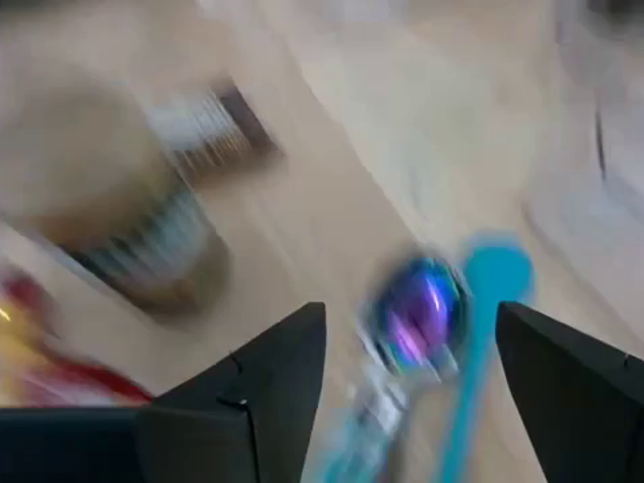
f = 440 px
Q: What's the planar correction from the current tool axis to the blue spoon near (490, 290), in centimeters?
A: right by 4.8 cm, down by 4.0 cm
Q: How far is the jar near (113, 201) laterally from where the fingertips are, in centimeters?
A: left by 9.6 cm
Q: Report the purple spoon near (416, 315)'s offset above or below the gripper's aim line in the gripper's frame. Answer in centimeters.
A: down by 4.3 cm
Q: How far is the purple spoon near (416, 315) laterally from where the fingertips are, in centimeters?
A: right by 1.1 cm
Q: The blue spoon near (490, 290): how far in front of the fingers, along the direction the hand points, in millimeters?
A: 94 mm
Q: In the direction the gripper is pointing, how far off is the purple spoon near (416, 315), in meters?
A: 0.074 m
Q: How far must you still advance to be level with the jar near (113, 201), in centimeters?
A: 4.4 cm
